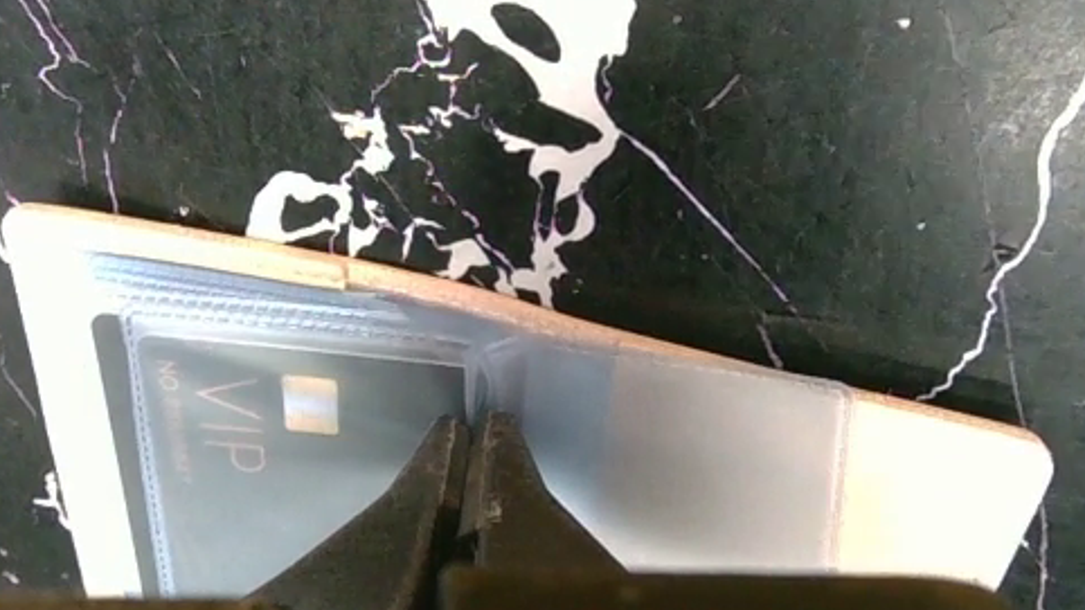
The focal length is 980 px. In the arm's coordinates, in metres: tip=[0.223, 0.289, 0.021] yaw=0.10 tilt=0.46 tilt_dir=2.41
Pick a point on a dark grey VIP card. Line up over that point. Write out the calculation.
Dark grey VIP card: pixel (278, 433)
Spot straight below the gripper: (487, 407)
Offset right in the image: about -0.037 m
Offset up in the image: about -0.012 m
Image right, in the arm's axes = (cos(yaw), sin(yaw)) = (cos(0.10), sin(0.10)) = (0.995, 0.100)
Image up, in the arm's axes = (-sin(yaw), cos(yaw)) = (-0.100, 0.995)
Move = offset right * image right + offset up * image up = -0.037 * (0.995, 0.100) + (-0.012) * (-0.100, 0.995) = (-0.036, -0.016) m
New position = tip + move = (0.223, 0.289) + (-0.036, -0.016) = (0.187, 0.273) m
Distance to move = sqrt((-0.036)^2 + (-0.016)^2) = 0.039 m
Lined up before the move (within 0.02 m)? 0.039 >= 0.02, so no
